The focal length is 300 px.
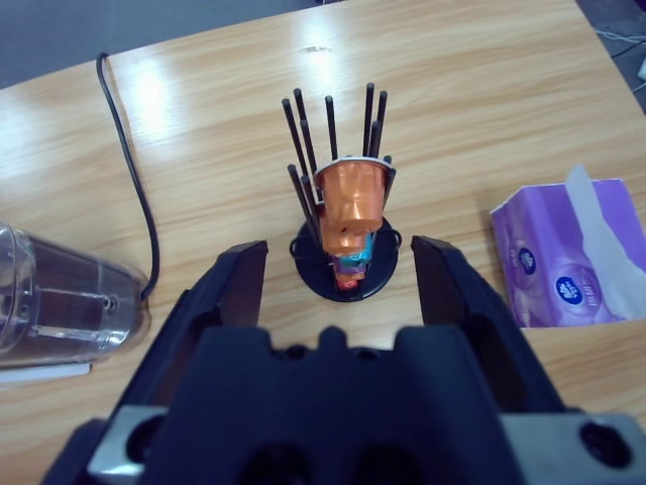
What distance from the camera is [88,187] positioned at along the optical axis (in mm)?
357

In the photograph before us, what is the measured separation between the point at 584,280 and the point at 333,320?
0.710ft

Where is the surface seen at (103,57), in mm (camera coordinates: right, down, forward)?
(-318, -279, 408)

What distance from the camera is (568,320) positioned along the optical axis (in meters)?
0.23

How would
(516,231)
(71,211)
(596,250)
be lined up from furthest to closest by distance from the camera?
1. (71,211)
2. (516,231)
3. (596,250)

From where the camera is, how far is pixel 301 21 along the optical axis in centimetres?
40.7

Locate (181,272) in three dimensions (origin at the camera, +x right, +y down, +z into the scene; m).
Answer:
(-0.163, 0.017, 0.325)

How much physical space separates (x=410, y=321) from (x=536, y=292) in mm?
112

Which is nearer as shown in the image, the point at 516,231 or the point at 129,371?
the point at 516,231

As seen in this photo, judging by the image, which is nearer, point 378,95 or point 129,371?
point 129,371

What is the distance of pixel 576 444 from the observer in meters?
0.04

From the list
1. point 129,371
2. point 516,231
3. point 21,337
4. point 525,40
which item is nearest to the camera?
point 21,337

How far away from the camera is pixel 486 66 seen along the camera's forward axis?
37.5 centimetres

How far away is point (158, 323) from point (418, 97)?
1.293 feet

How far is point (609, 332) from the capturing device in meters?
0.29

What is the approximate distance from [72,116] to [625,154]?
686 millimetres

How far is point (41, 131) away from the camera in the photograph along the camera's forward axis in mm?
383

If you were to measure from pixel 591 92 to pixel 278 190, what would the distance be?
1.321 feet

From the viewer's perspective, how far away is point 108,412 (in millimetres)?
293

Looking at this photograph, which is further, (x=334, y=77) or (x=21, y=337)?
(x=334, y=77)

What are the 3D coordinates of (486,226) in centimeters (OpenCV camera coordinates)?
(16.6, -3.2, 32.2)

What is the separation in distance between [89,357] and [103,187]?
20.2 cm

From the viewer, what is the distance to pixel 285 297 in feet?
1.02
